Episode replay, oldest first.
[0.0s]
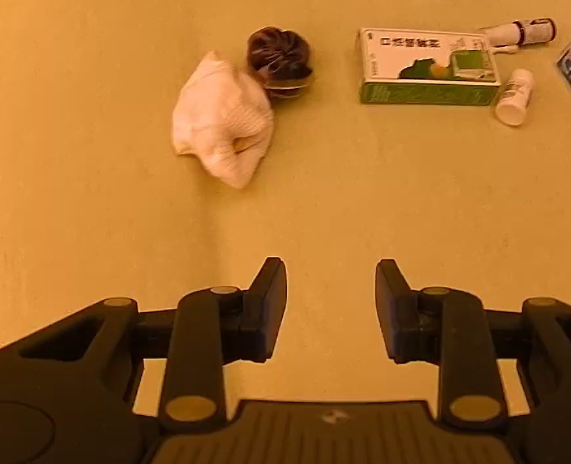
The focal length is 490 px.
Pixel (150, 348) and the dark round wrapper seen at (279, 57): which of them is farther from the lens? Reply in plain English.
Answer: The dark round wrapper seen at (279, 57) is further.
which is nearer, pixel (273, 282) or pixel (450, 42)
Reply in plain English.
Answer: That's pixel (273, 282).
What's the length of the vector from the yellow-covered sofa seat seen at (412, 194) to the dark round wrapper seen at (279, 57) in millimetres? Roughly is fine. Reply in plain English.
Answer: It's about 143 mm.
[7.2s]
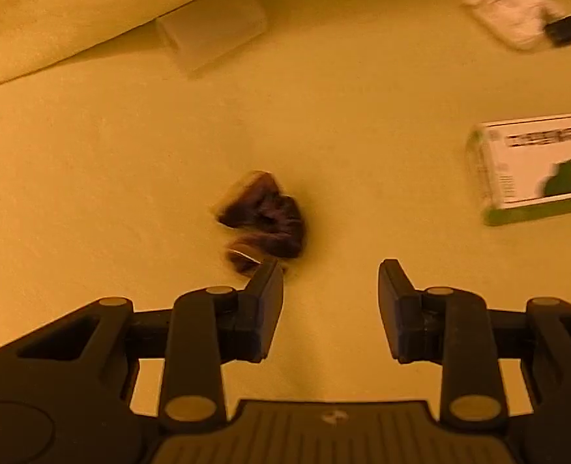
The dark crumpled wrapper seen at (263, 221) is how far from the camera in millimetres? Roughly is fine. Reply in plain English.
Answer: That's 300 mm.
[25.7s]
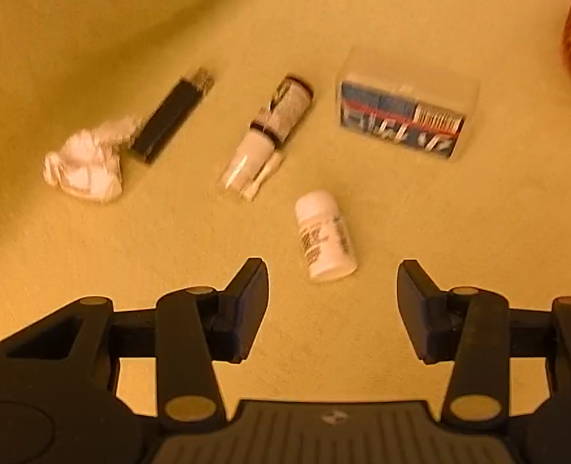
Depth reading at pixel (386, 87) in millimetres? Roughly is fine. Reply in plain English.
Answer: 253 mm.
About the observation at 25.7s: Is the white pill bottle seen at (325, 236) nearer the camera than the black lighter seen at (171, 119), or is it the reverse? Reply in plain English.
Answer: Should be the white pill bottle.
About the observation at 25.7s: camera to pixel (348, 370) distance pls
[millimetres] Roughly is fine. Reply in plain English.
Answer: I'd say 269 mm.
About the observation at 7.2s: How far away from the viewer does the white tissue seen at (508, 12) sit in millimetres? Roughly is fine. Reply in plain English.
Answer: Roughly 300 mm.
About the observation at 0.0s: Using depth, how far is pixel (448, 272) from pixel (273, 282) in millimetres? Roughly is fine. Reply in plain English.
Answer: It comes to 245 mm.
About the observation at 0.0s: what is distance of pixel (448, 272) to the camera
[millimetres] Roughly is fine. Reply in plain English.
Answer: Its depth is about 339 mm.
